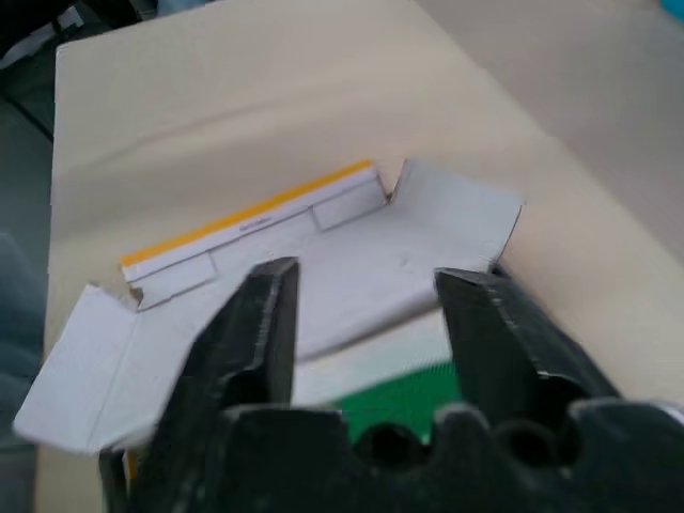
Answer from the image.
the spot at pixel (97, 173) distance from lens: 31.9 cm.
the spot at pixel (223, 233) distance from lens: 27.2 cm.
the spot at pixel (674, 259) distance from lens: 23.0 cm.
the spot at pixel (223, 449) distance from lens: 5.5 cm.
